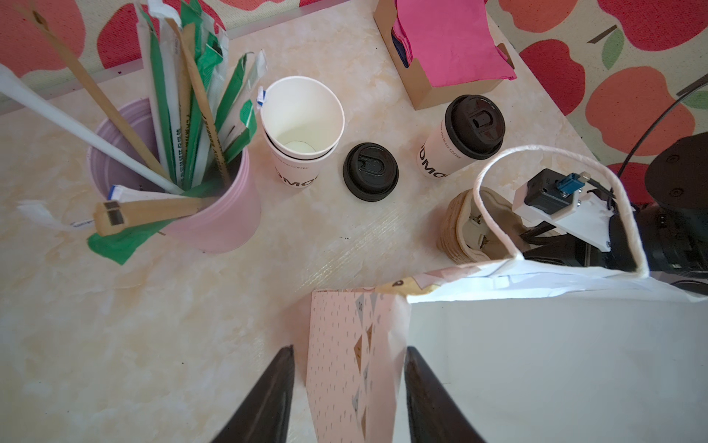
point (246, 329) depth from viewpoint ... 31 centimeters.
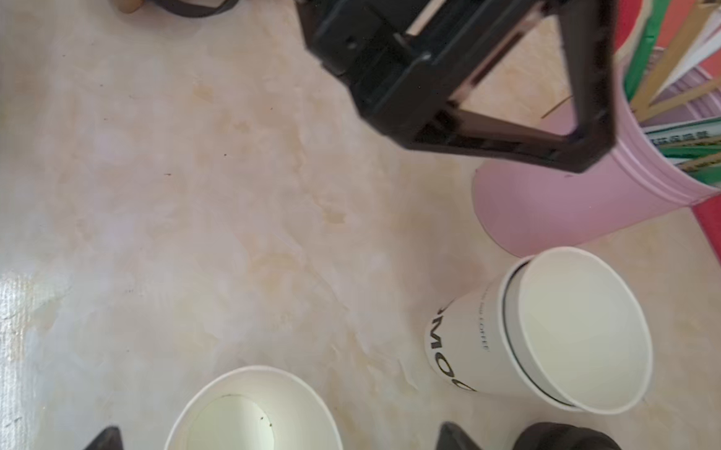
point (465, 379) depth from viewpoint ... 33 centimeters.
